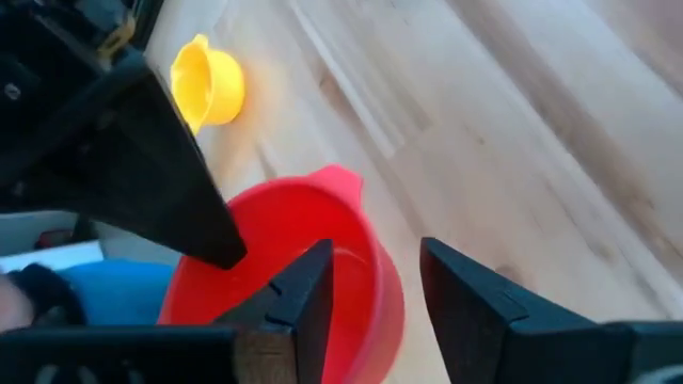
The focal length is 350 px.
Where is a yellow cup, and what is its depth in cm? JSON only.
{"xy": [215, 97], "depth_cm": 29.3}
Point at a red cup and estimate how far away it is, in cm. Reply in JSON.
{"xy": [295, 211], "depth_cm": 13.4}
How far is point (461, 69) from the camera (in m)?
0.20
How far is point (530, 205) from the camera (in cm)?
18.3
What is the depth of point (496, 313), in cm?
6.2
